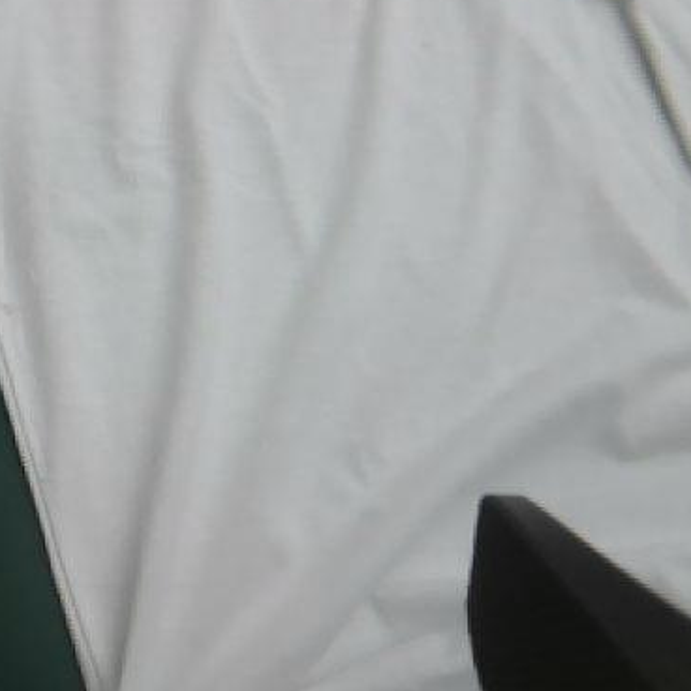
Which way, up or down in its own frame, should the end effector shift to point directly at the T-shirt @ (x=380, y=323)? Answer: It's down in the gripper's frame.
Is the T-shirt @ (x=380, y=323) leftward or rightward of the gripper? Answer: Right, as far as I can tell.
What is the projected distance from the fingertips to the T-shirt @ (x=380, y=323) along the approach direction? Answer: Close to 0.279m.
